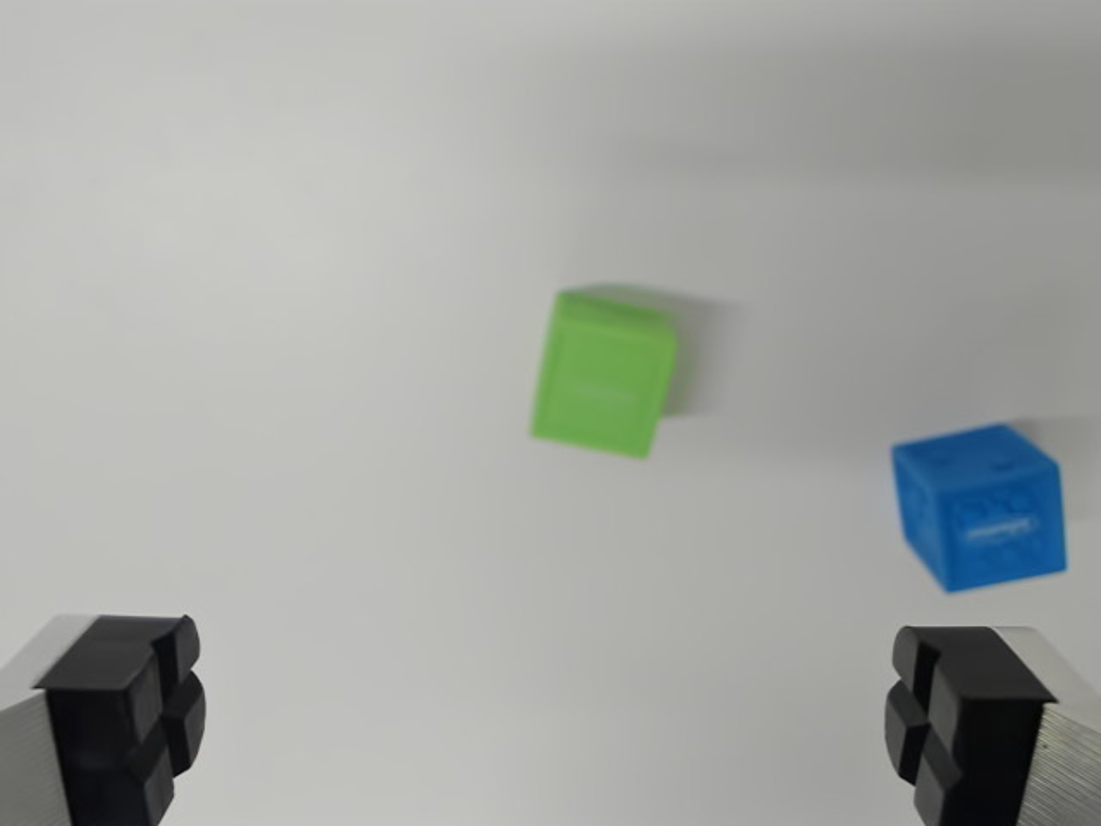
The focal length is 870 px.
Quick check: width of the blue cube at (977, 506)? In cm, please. about 7.2 centimeters
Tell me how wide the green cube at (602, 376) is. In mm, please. about 56 millimeters
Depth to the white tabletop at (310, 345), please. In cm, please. about 42.5 centimeters
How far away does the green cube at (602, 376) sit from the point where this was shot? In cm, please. about 37.1 centimeters
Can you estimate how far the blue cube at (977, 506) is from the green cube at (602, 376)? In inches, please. about 6.9 inches
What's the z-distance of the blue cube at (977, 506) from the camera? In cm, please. about 38.3 centimeters
